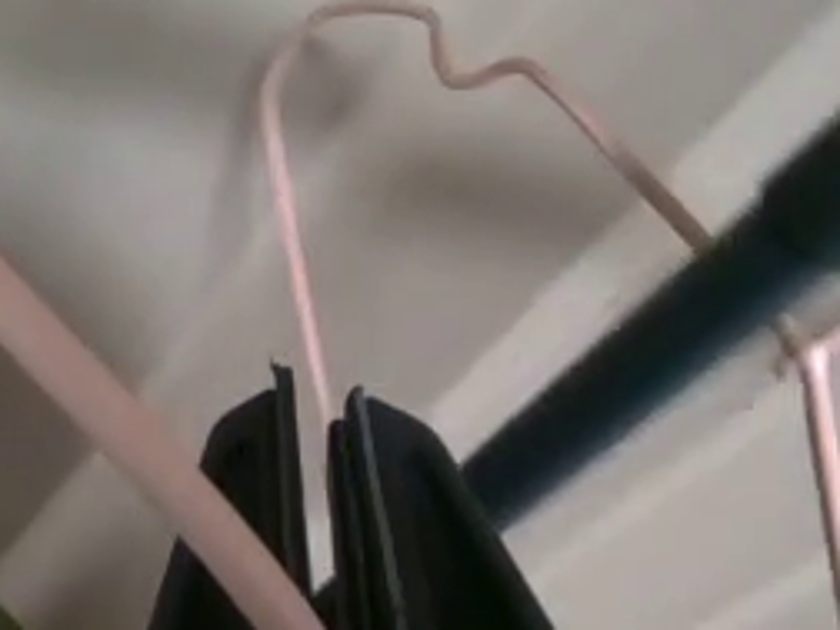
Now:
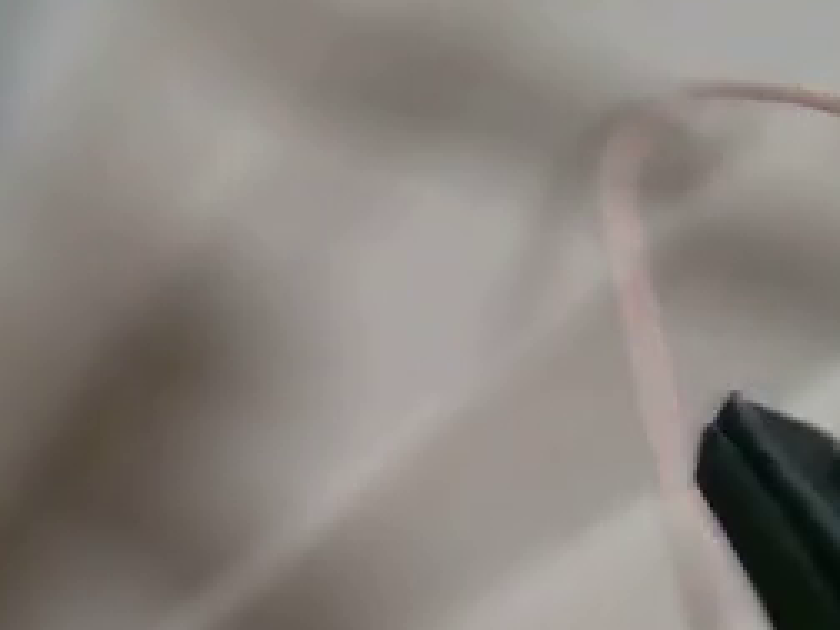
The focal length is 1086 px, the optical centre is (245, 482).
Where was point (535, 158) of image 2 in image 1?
[213, 100]
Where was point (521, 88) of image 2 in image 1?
[182, 33]
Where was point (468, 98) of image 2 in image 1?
[134, 46]
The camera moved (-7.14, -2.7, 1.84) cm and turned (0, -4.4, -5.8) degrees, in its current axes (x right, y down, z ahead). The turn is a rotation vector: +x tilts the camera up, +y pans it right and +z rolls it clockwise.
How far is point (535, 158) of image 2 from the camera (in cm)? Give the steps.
Same point in image 1: (213, 100)
Lens distortion: small
Without the rotation = (213, 100) rotated by (0, 4.4, 5.8) degrees = (335, 102)
Disparity in x = 335 - 535 = -200 px
Pixels from centre = 335 - 245 = 90 px
Depth = (focal length * move right - pixels from centre * move ahead) / disparity = (1086 * (-7.14) - 90 * 1.84) / (-200) = (-7754.04 - 165.6) / (-200) = -7919.64 / (-200) = 39.6 cm
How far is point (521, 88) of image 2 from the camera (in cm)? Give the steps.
Same point in image 1: (182, 33)
Lens distortion: small
Without the rotation = (182, 33) rotated by (0, 4.4, 5.8) degrees = (311, 33)
Disparity in x = 311 - 521 = -210 px
Pixels from centre = 311 - 245 = 66 px
Depth = (focal length * move right - pixels from centre * move ahead) / disparity = (1086 * (-7.14) - 66 * 1.84) / (-210) = (-7754.04 - 121.44) / (-210) = -7875.48 / (-210) = 37.5 cm
